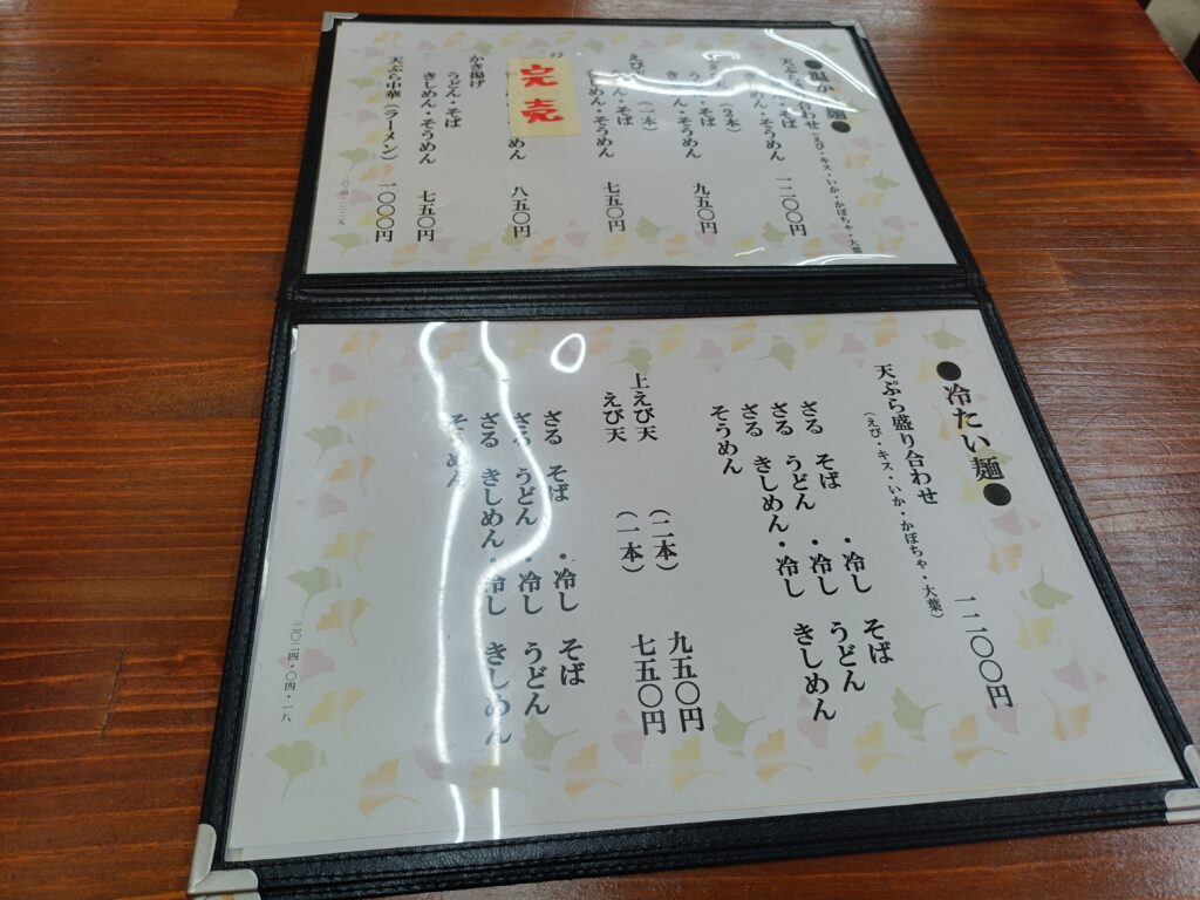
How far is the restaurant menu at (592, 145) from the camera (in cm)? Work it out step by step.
Edges: (319, 161), (905, 149)
Physical size ≈ 30.3 cm
Size in the image = √((905 − 319)² + (161 − 149)²) = 586 px
Focal length ≈ 870 px
Depth = focal length × physical size ÷ size in the image = 870 × 30.3 ÷ 586 = 45.0 cm
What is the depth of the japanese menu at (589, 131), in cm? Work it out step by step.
Edges: (320, 152), (900, 139)
Physical size ≈ 30.0 cm
Size in the image = √((900 − 320)² + (152 − 139)²) = 580 px
Depth = focal length × physical size ÷ size in the image = 870 × 30.0 ÷ 580 = 45.0 cm
